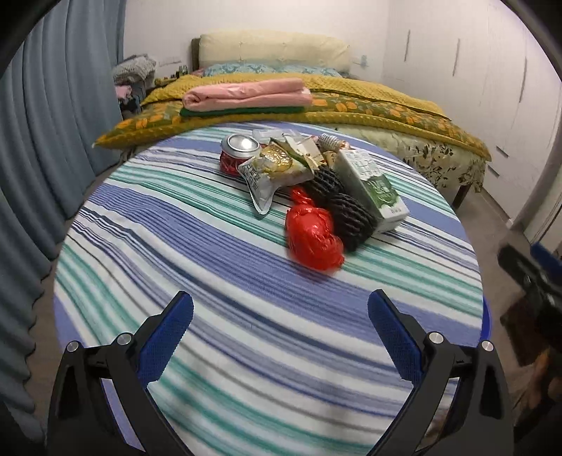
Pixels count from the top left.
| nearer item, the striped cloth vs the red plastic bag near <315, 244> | the striped cloth |
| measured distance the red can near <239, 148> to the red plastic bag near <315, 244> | 7 inches |
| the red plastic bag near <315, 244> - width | 2 inches |
